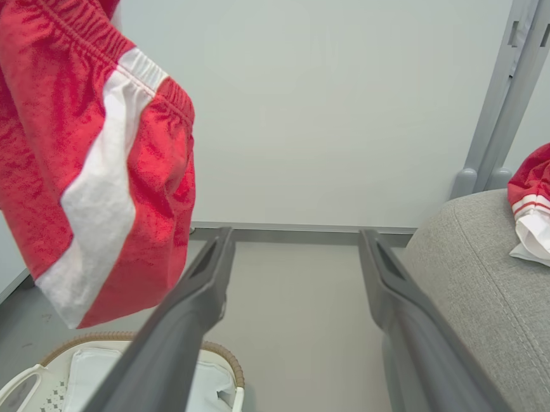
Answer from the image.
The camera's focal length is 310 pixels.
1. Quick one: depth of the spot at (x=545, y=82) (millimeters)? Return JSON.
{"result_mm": 521}
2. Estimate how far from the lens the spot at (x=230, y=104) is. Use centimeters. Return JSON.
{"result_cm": 61.9}
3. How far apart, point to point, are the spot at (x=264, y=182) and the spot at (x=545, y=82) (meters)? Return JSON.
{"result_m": 0.562}
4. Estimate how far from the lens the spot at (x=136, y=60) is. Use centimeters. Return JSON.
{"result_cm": 15.8}
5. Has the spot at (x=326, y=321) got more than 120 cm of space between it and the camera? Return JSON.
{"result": false}
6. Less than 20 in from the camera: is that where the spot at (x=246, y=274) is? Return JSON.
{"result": false}
